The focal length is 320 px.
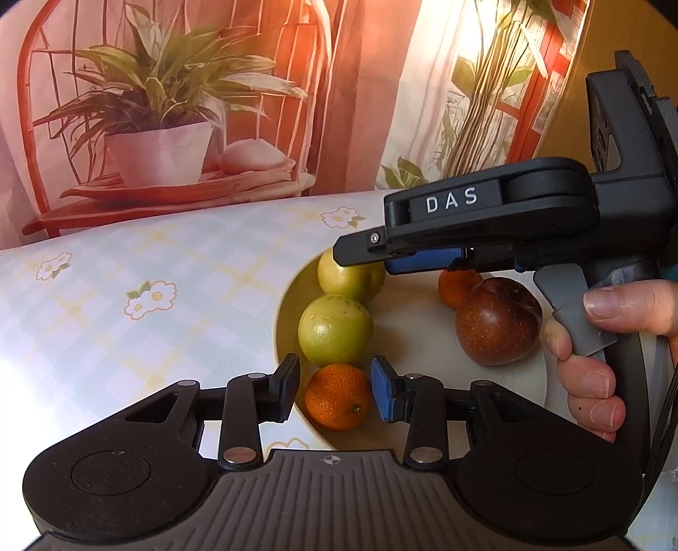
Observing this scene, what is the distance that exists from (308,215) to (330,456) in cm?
28.0

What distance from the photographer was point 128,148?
0.31 meters

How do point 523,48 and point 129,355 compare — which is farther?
point 523,48

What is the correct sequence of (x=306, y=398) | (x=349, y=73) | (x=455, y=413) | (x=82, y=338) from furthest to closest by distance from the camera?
(x=349, y=73) → (x=82, y=338) → (x=306, y=398) → (x=455, y=413)

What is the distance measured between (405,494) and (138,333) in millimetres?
212

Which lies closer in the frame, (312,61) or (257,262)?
(257,262)

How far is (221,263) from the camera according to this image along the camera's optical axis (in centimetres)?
25.5

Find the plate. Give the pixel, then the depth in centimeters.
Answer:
(424,335), 22.3 centimeters

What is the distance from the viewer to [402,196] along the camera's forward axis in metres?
0.12

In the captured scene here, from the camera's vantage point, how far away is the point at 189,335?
203mm

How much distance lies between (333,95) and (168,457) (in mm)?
419

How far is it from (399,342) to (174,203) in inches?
13.43

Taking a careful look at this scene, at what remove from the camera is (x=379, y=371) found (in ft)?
0.40

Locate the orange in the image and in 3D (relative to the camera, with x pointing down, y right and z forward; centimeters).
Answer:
[338,396], at (5.1, 0.3, 13.8)

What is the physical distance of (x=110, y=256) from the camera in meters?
0.24

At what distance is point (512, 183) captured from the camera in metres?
0.09

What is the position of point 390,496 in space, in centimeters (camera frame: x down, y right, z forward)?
(3.9, 1.1, 4.8)

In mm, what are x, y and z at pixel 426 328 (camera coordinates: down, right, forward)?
(32, 70, 228)

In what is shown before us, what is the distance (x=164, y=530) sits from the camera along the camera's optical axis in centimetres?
3.5
